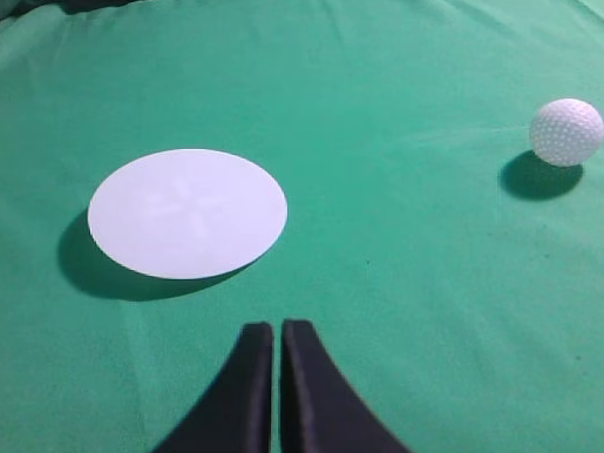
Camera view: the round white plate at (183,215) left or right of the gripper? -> Left.
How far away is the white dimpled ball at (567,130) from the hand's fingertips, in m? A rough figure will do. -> 0.28 meters.
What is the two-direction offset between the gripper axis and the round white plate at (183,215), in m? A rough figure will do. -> Left 0.05 meters, then down 0.05 meters.
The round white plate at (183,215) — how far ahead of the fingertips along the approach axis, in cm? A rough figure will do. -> 22 centimeters.
